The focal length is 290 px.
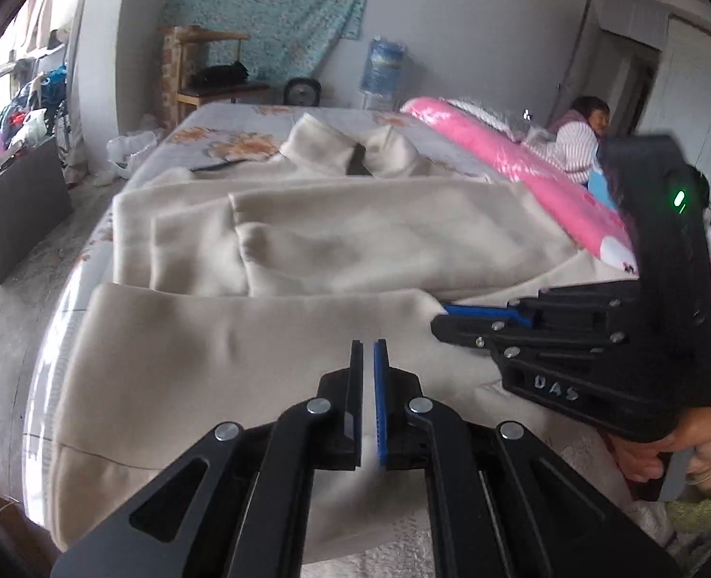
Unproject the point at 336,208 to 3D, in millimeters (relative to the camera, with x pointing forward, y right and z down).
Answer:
(254, -17, -72)

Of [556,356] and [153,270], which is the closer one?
[556,356]

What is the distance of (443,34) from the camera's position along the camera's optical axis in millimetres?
1457

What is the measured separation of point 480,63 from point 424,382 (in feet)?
8.311

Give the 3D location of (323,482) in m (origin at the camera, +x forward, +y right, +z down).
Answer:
(0.103, -0.014, 0.081)

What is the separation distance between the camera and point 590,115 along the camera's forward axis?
1.011 meters

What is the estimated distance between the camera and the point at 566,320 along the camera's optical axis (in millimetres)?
135

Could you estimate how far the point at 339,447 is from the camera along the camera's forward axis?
70 mm

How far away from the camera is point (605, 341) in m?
0.086

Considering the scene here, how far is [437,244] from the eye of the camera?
241 mm

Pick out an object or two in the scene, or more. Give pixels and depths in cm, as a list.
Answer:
- pink quilt (533, 173): 45.9 cm
- large beige jacket (346, 240): 23.0 cm
- grey flowered sheet (222, 135): 39.3 cm
- person (580, 135): 61.4 cm
- wooden chair (193, 99): 95.7 cm

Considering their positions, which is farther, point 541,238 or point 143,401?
point 541,238

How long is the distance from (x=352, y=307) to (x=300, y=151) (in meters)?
0.228

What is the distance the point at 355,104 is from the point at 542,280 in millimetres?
1957

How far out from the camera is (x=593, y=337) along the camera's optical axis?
9.2cm

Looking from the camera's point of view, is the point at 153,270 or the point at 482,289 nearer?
the point at 153,270

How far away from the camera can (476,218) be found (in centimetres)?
28.7

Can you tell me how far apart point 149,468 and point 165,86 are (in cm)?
199.2
